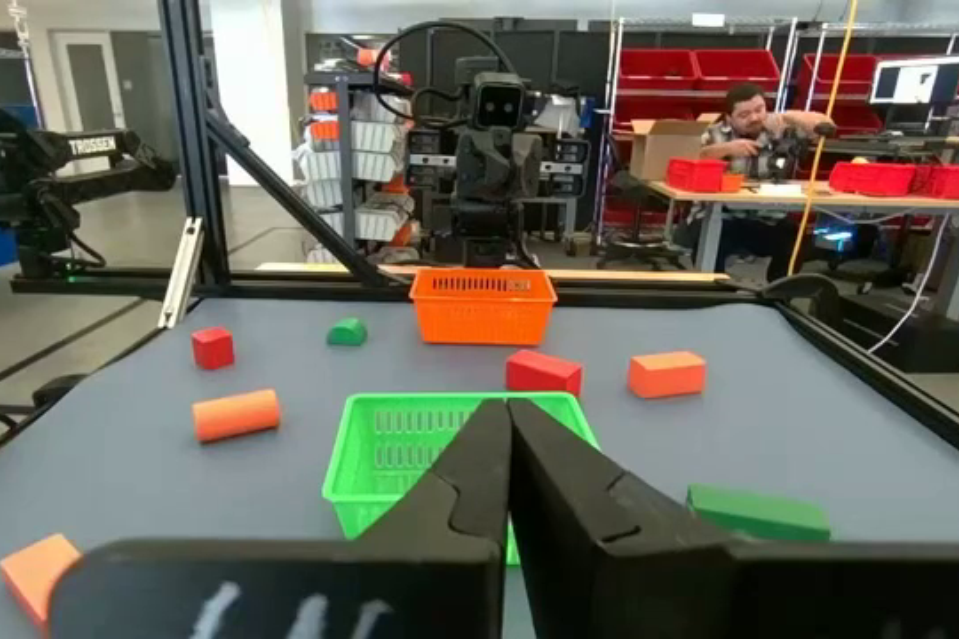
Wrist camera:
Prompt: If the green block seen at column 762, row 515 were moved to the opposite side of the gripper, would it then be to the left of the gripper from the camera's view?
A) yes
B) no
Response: A) yes

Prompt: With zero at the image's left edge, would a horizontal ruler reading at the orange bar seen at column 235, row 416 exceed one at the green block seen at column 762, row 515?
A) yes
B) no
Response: B) no

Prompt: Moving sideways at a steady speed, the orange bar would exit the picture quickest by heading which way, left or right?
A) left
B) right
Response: A) left

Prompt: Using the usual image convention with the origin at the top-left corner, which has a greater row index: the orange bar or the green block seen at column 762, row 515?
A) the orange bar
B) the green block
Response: B) the green block

